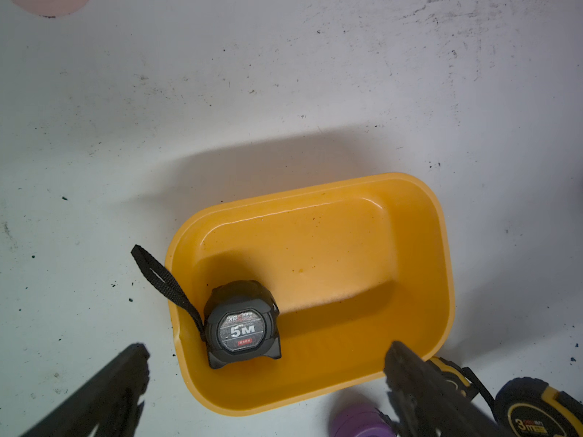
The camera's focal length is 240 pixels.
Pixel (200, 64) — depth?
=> around 24.2 centimetres
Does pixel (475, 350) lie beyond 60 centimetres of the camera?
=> no
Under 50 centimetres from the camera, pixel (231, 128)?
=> yes
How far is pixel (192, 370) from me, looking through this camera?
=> around 19.4 centimetres
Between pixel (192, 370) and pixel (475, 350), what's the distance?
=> around 33.7 centimetres
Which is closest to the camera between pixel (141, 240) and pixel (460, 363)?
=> pixel (141, 240)
